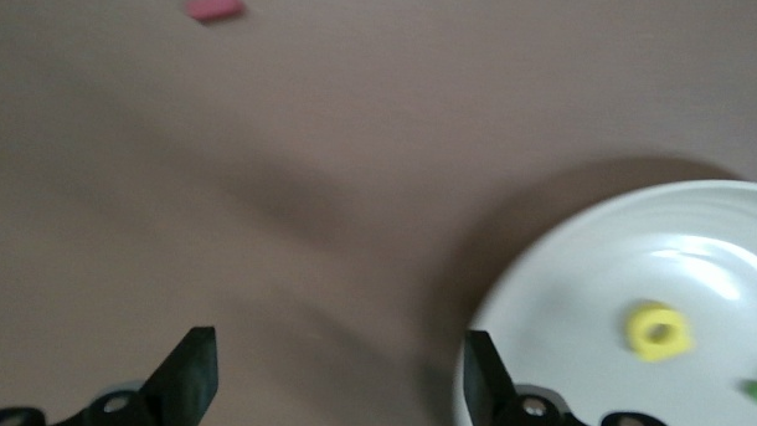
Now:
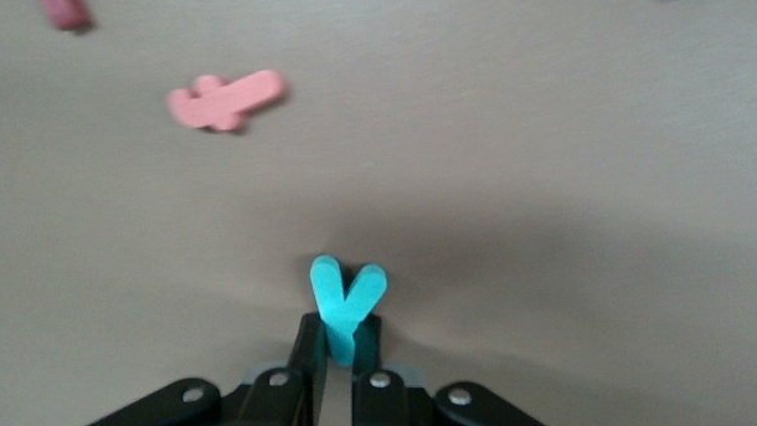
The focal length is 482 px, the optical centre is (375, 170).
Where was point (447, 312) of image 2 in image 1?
[32, 182]
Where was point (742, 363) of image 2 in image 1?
[210, 272]
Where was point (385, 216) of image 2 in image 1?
[2, 106]
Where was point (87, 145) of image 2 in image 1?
out of view
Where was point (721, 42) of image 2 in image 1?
[232, 64]
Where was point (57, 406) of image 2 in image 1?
out of view
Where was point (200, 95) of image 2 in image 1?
out of view
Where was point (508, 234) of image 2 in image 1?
[79, 143]
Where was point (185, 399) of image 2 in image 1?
on the gripper
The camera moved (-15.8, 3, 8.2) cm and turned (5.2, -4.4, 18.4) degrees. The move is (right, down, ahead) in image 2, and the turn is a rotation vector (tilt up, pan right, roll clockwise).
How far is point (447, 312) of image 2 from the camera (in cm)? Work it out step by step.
Same point in image 1: (32, 182)
Lens distortion: small
Corrected for the turn = (32, 182) rotated by (-5.2, 4.4, -18.4) degrees = (107, 322)
Disparity in x = 107 − 447 = -340 px
Pixels from centre = 107 − 375 = -268 px
Depth = (focal length × move right − pixels from centre × move ahead) ÷ disparity = (482 × (-15.8) − (-268) × 8.2) ÷ (-340) = (-7615.6 − (-2197.6)) ÷ (-340) = -5418 ÷ (-340) = 15.9 cm
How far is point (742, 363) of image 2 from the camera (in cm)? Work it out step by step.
Same point in image 1: (210, 272)
Lens distortion: small
Corrected for the turn = (210, 272) rotated by (-5.2, 4.4, -18.4) degrees = (293, 357)
Disparity in x = 293 − 742 = -449 px
Pixels from centre = 293 − 375 = -82 px
Depth = (focal length × move right − pixels from centre × move ahead) ÷ disparity = (482 × (-15.8) − (-82) × 8.2) ÷ (-449) = (-7615.6 − (-672.4)) ÷ (-449) = -6943.2 ÷ (-449) = 15.5 cm
